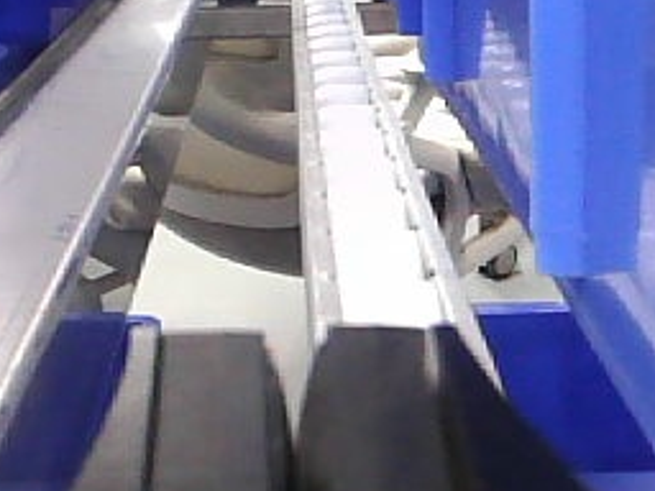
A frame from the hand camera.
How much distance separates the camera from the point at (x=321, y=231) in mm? Approximately 403 mm.
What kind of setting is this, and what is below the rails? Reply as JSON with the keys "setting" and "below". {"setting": "a rack with metal rails and blue bins or panels", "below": "a pale floor with curved light-coloured parts"}
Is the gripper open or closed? The gripper looks closed or nearly closed, with only a narrow gap between its fingers.
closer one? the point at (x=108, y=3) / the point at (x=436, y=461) The point at (x=436, y=461).
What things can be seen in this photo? Metal rails, a white strip with rollers, blue bins or panels, curved pale parts below, and two dark gripper fingers are in view.
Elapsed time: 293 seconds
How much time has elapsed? The elapsed time is 293 seconds.
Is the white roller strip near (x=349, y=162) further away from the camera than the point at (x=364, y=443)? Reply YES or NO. YES.
